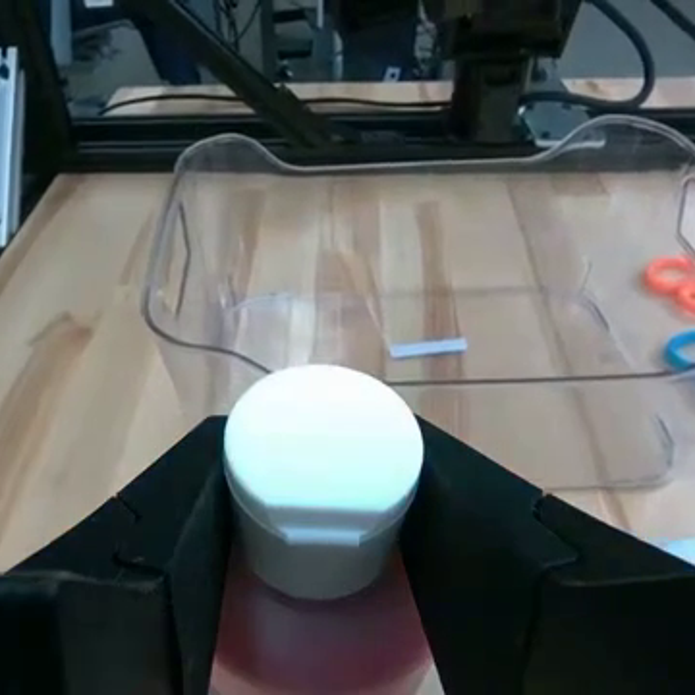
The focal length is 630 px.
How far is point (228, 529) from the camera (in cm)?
9.2
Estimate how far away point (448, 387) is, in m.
0.229
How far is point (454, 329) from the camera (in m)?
0.372
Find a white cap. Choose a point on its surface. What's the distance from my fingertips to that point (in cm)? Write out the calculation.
Where the fingertips would meet: pixel (325, 453), depth: about 10.9 cm
White cap: pixel (325, 450), depth: about 8.9 cm
Ahead = object depth - fingertip depth = 8.9 - 10.9 = -2.0 cm
Right of the fingertips: about -0.2 cm
Down from the fingertips: about -0.4 cm
Distance = sqrt(ahead^2 + right^2 + down^2) = sqrt((-2.0)^2 + (-0.2)^2 + (-0.4)^2) = 2.0 cm
